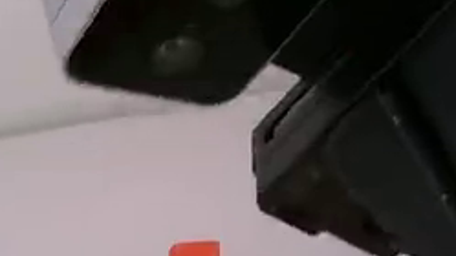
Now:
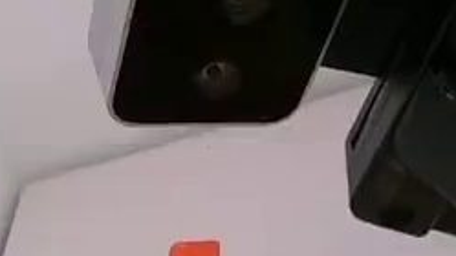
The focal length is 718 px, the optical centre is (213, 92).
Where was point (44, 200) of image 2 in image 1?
out of view
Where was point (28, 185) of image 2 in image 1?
out of view
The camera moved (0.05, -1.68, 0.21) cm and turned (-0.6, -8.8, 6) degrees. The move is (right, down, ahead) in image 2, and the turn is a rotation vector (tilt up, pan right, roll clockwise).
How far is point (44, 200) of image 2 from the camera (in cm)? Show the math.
In image 1: out of view, so can't triangulate
Estimated depth ≈ 94.8 cm
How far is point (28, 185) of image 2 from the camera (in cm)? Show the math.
In image 1: out of view, so can't triangulate
Estimated depth ≈ 99.8 cm
